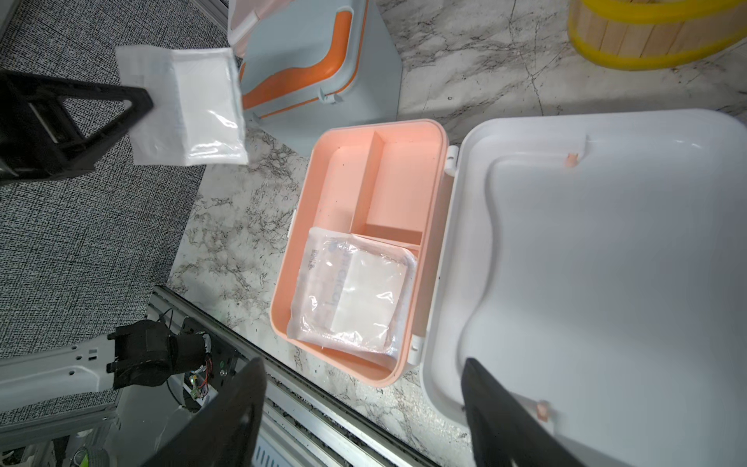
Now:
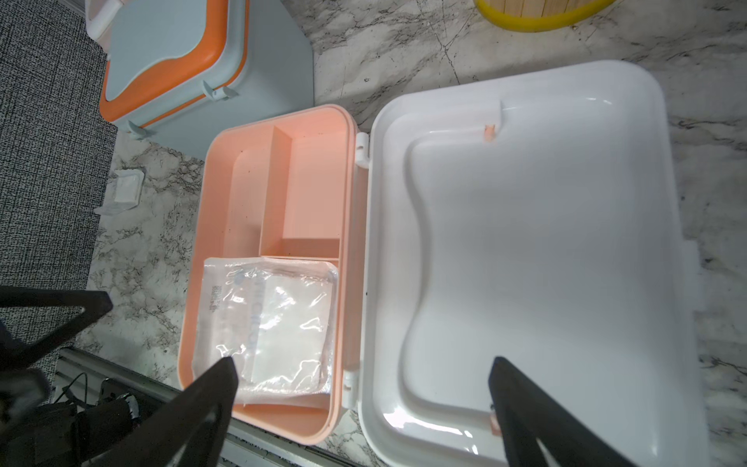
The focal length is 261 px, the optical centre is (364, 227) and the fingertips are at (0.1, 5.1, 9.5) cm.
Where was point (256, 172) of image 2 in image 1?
[349, 166]
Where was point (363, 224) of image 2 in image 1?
[444, 222]
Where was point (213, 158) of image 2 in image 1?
[318, 151]
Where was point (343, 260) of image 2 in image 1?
[423, 248]
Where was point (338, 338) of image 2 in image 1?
[411, 308]
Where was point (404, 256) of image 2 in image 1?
[475, 253]
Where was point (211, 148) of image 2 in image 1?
[318, 143]
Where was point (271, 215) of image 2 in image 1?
[362, 202]
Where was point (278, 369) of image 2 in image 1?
[353, 325]
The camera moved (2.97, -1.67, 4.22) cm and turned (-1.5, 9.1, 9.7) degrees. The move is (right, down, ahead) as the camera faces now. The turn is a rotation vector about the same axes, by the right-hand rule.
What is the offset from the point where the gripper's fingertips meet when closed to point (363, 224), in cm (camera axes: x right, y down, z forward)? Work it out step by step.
Match in image 1: (444, 222)
Lens distortion: small
Without the rotation = (444, 222) rotated by (1.5, -9.1, -9.7) degrees = (398, 206)
Disparity in x = 398 - 363 = 35 px
Pixels from centre = 398 - 364 = 34 px
Depth = (focal length * move right - pixels from centre * move ahead) / disparity = (261 * 2.97 - 34 * 4.22) / 35 = (775.17 - 143.48) / 35 = 631.69 / 35 = 18.0 cm
Right of the camera = (x - centre x) * depth / focal length = (363 - 364) * 18.0 / 261 = -0.1 cm
Down from the camera = (y - centre y) * depth / focal length = (224 - 227) * 18.0 / 261 = -0.2 cm
From the fingertips = (right, down, depth) - fingertips = (-0.1, -0.2, 18.0) - (0.1, 5.1, 9.5) = (-0.2, -5.3, 8.5) cm
If I closed now, would that point be between the fingertips? no
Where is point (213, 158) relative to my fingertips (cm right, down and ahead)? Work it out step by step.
Match in image 1: (318, 151)
Lens distortion: small
Without the rotation = (318, 151) rotated by (1.5, -9.1, -9.7) degrees = (260, 153)
Disparity in x = 260 - 213 = 47 px
Pixels from centre = 260 - 364 = -104 px
Depth = (focal length * move right - pixels from centre * move ahead) / disparity = (261 * 2.97 - (-104) * 4.22) / 47 = (775.17 - (-438.88)) / 47 = 1214.05 / 47 = 25.8 cm
Right of the camera ≈ -14.9 cm
Down from the camera ≈ -6.2 cm
From the fingertips = (right, down, depth) - fingertips = (-14.9, -6.2, 25.8) - (0.1, 5.1, 9.5) = (-15.0, -11.3, 16.3) cm
If I closed now, would that point be between the fingertips? no
